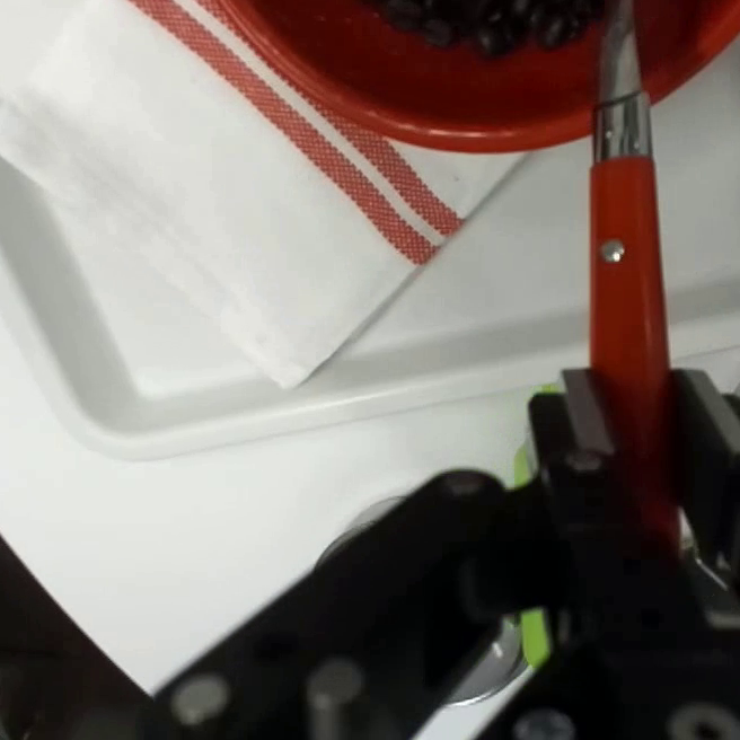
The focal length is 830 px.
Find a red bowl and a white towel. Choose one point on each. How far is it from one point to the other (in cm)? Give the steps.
Red bowl: pixel (440, 98), depth ≈ 24.3 cm
White towel: pixel (284, 211), depth ≈ 30.6 cm
Gap across the image ≈ 6.5 cm
Depth gap = 30.6 - 24.3 = 6.3 cm
Straight-line distance = sqrt(gap across the image^2 + depth gap^2) = sqrt(6.5^2 + 6.3^2) = 9.1 cm
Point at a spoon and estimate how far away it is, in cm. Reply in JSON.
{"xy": [636, 324], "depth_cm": 16.4}
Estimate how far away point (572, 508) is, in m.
0.116
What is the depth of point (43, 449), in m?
0.388
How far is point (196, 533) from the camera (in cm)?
39.6
